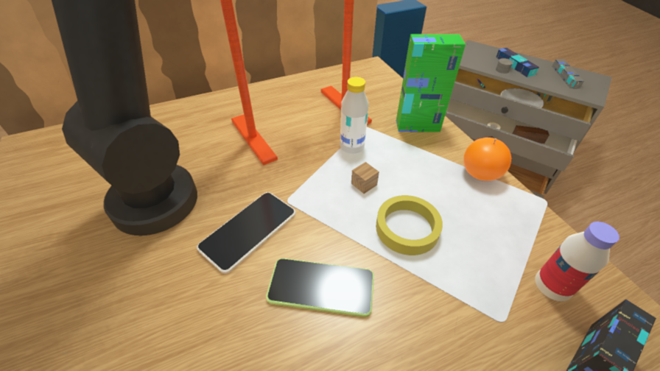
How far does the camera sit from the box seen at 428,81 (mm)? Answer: Roughly 647mm.
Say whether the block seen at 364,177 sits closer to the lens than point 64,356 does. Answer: No.
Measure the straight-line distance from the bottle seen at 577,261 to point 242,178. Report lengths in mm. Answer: Roughly 512mm.
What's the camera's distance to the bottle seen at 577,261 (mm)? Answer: Roughly 421mm.
